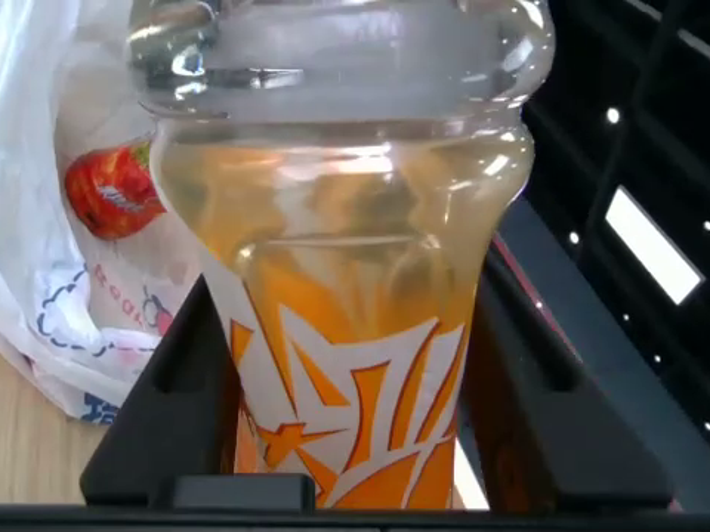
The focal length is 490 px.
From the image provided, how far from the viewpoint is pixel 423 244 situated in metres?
0.074

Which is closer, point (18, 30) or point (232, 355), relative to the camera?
point (232, 355)

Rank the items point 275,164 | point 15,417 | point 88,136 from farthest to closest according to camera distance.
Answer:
point 88,136, point 15,417, point 275,164

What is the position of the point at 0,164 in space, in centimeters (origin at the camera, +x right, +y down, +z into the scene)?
(-15.9, -4.6, 20.3)

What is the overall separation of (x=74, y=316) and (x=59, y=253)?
38 millimetres

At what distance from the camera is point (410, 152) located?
7.0 cm

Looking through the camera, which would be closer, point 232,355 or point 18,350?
point 232,355

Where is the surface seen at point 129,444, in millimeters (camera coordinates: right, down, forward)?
(-34, 27, 69)

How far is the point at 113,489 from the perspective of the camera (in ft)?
0.206

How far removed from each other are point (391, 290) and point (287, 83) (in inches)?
1.32

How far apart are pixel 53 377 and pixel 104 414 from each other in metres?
0.040

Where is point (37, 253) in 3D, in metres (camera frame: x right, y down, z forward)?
(-0.147, -0.006, 0.212)

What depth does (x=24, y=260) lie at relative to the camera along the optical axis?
20.3 cm

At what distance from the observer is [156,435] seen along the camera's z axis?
7.1 centimetres

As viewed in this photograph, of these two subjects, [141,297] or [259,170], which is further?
[141,297]

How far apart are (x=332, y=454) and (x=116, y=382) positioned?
173 millimetres

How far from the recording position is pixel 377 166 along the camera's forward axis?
69 millimetres

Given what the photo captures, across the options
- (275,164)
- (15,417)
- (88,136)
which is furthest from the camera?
(88,136)

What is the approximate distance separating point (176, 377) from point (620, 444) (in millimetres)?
71

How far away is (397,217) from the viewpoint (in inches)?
2.81

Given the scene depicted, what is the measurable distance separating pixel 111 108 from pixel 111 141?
0.078 feet

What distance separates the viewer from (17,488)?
0.183 metres

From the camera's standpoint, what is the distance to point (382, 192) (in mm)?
70
